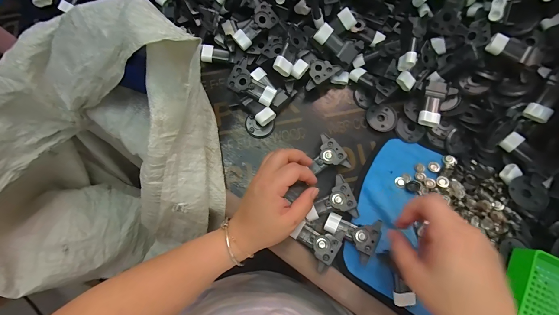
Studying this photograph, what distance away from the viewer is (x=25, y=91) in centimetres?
37.0

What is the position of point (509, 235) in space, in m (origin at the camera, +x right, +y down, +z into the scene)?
(0.284, 0.097, 0.330)

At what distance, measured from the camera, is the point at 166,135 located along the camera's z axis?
1.027ft

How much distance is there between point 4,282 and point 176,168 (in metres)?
0.38

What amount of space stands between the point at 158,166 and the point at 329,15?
0.31m

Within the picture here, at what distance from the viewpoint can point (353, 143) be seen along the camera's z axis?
14.88 inches

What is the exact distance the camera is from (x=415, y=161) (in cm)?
36.8

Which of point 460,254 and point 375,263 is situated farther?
point 375,263

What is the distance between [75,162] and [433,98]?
0.65 m

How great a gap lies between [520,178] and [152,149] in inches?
18.01

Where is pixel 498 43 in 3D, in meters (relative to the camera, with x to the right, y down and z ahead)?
(0.280, -0.147, 0.340)

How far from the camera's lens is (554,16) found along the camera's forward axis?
34.5cm

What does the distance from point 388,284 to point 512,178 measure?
0.21m

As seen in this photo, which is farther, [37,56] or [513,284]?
[37,56]

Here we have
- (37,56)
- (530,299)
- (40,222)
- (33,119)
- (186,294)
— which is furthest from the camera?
(40,222)

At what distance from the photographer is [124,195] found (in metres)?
0.59

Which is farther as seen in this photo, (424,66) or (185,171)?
(424,66)

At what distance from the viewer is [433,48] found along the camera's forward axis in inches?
14.44

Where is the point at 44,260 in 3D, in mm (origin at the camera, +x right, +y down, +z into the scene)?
(-416, 181, 466)

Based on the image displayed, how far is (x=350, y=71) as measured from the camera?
390 mm

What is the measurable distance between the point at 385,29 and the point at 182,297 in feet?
1.46

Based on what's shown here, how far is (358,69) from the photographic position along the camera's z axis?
0.39 metres

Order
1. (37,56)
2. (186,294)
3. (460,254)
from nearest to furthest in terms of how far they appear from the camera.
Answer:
1. (460,254)
2. (186,294)
3. (37,56)
